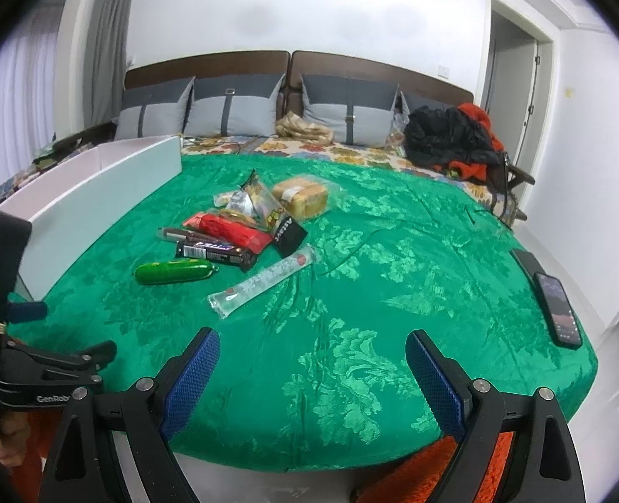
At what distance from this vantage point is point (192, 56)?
1.23 m

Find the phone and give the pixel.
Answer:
[557,310]

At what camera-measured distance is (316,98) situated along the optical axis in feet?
4.25

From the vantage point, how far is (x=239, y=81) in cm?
126.0

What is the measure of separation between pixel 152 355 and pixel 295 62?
168.0 cm

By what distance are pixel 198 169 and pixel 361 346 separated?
58.9 cm

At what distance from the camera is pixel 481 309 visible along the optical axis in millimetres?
277

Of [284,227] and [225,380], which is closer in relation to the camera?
[225,380]

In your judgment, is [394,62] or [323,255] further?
[394,62]

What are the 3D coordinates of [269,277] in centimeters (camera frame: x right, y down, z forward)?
(-4.3, 2.8, 27.2)

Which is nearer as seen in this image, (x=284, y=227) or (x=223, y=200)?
(x=284, y=227)

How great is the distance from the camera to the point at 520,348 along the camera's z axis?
0.22 m

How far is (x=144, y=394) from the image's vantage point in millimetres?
60

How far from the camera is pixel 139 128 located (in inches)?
49.93

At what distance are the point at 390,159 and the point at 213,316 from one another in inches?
48.68

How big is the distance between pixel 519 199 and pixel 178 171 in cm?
264.2

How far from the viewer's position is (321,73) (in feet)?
4.31

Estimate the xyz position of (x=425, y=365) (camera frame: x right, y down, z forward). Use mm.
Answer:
(46, 45, 87)
